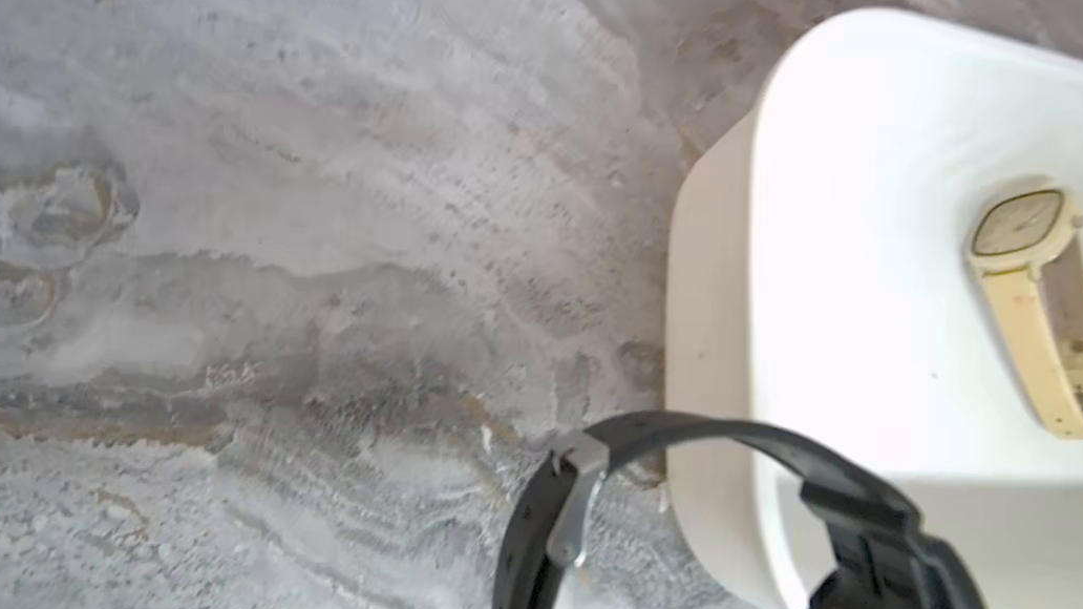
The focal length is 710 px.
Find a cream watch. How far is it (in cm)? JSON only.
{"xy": [1027, 263], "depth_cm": 24.4}
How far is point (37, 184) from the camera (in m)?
0.177
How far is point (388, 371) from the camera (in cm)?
19.9
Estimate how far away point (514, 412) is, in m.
0.209
